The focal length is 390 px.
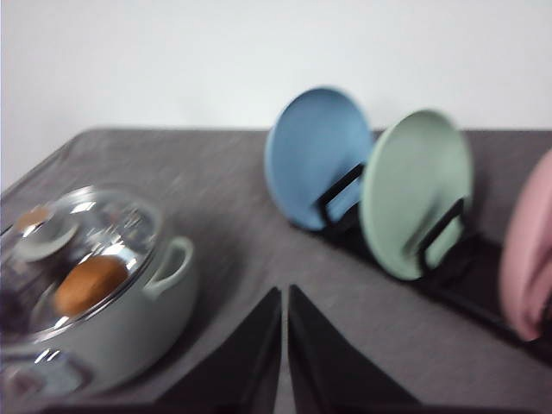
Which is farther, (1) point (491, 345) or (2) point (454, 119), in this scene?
(2) point (454, 119)

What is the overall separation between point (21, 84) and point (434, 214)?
1.132m

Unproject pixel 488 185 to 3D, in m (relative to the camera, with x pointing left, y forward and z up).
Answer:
(-0.310, 0.593, 0.030)

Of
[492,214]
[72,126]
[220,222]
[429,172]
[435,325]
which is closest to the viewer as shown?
[435,325]

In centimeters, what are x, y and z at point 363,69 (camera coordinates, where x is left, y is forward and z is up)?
(-14.4, 70.5, 24.6)

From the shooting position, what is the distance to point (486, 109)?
26.78 inches

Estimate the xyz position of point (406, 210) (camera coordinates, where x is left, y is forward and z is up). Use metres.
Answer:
(-0.149, 0.474, -0.005)

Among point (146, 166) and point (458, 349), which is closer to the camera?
point (458, 349)

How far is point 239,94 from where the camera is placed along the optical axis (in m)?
0.842

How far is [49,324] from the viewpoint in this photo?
0.507 m

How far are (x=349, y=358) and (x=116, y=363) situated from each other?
41.1cm

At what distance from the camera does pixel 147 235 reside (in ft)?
1.676

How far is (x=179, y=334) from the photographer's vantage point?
0.474 meters

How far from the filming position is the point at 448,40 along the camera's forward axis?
2.052 ft

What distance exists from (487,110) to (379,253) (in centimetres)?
42.4

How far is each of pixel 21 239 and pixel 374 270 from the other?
419 millimetres

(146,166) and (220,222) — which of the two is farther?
(146,166)

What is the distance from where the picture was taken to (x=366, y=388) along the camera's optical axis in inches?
2.81

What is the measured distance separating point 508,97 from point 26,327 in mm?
792

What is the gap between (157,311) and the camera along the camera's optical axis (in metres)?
0.434

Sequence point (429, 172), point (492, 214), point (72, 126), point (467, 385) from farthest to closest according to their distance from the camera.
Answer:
point (72, 126), point (492, 214), point (429, 172), point (467, 385)

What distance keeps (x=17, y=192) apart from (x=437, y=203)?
34.77 inches

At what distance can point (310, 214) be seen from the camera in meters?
0.559
